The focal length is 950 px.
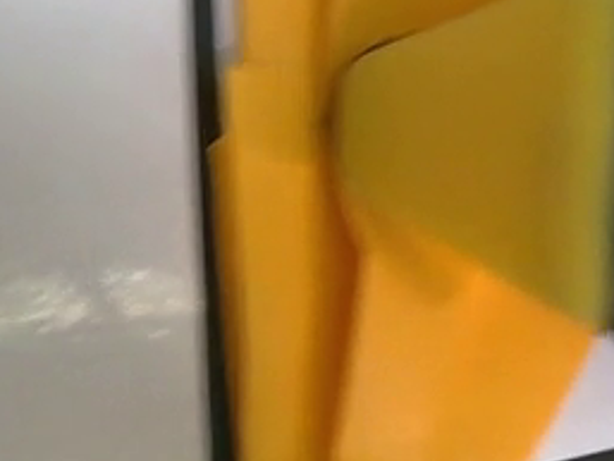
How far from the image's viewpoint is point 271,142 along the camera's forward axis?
0.113 m

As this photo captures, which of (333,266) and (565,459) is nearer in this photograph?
(333,266)

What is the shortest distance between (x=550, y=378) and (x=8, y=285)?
7.5 cm

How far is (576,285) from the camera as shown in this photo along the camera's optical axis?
8.5 centimetres

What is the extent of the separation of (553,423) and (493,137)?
0.061 m

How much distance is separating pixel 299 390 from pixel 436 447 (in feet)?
0.074

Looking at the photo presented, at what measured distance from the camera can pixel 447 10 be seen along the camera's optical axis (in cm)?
12.7

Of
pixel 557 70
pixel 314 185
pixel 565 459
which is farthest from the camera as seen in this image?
pixel 565 459

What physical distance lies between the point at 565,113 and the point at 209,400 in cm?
5.1

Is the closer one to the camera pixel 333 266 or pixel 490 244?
pixel 490 244

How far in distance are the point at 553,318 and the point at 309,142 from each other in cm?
4.6

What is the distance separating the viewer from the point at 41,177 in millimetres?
101

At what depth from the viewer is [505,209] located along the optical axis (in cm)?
9.2

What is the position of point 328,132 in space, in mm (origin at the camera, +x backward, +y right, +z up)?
(-117, 3, 12)

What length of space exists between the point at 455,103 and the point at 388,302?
0.104 feet

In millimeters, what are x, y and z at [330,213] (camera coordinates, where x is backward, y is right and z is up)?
(-117, 3, 2)

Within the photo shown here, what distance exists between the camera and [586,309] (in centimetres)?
8.5

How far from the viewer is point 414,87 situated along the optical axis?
103 mm

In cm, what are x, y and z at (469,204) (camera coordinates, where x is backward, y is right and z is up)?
(-9.6, 1.7, 0.3)

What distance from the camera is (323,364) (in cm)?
11.6

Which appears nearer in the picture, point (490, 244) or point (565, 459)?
point (490, 244)

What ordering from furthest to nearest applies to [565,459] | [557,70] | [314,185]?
[565,459], [314,185], [557,70]

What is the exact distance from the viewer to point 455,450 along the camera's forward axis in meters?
0.125
